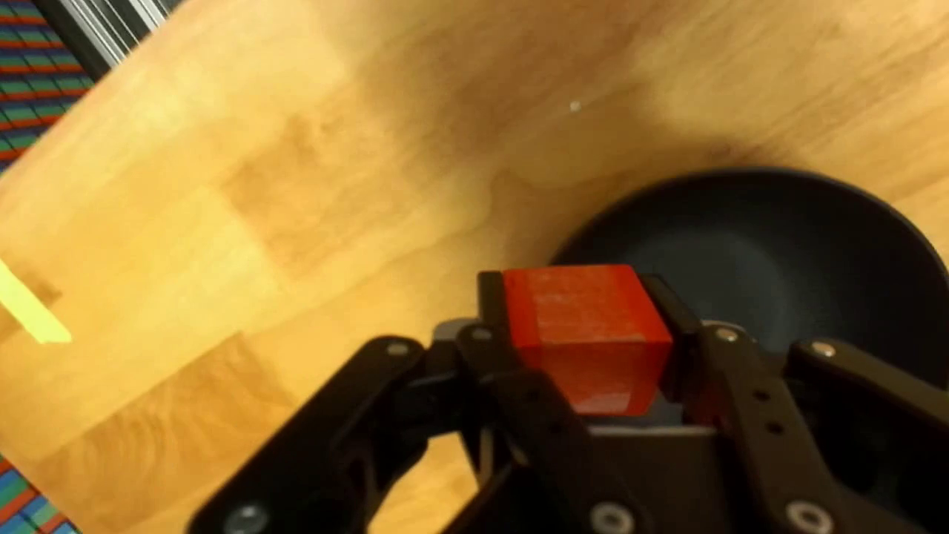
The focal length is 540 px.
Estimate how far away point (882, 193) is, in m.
0.24
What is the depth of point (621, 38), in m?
0.24
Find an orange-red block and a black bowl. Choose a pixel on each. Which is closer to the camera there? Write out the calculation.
Orange-red block: at (594, 314), depth ≈ 13.8 cm
Black bowl: at (801, 245), depth ≈ 24.0 cm
Compare the depths: 13.8 < 24.0
Closer: orange-red block
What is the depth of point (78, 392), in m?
0.34
